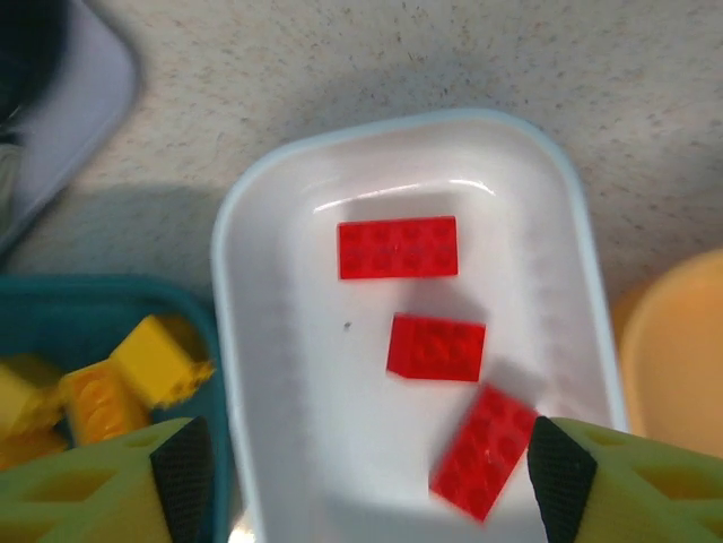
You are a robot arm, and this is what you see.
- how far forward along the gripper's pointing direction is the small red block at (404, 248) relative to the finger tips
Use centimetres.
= 15.0
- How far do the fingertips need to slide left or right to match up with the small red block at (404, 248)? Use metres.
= right: 0.020
